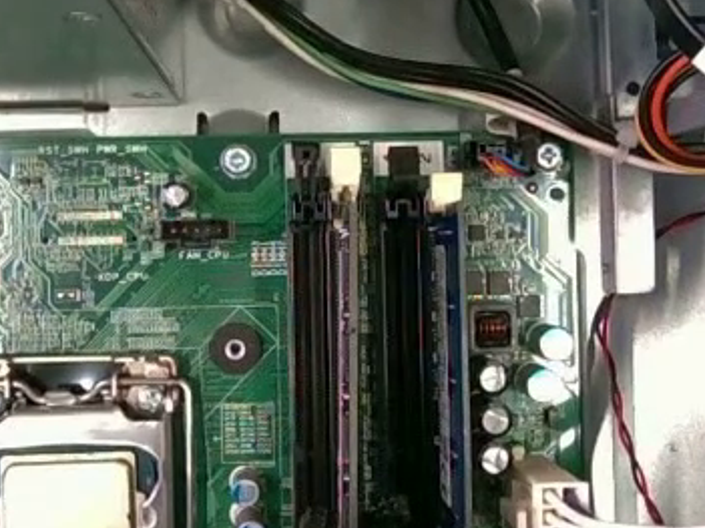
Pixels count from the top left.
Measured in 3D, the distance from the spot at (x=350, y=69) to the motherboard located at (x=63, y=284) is 82 millimetres.
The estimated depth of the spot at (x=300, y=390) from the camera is 176 millimetres.
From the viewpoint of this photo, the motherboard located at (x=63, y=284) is 180 millimetres away.
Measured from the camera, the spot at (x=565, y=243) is 191 millimetres away.
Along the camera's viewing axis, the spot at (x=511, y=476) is 180 millimetres out.
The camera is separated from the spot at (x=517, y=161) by 183 millimetres.
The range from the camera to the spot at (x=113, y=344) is 181 millimetres.
